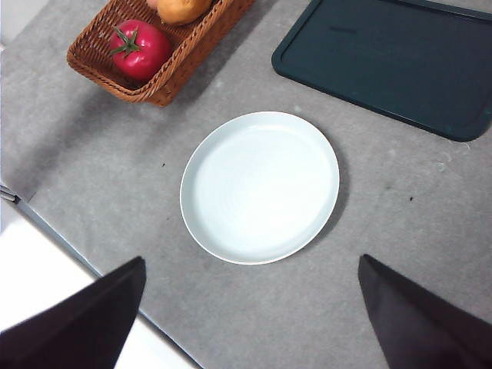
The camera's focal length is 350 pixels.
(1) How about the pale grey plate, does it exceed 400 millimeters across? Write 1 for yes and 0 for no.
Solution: 0
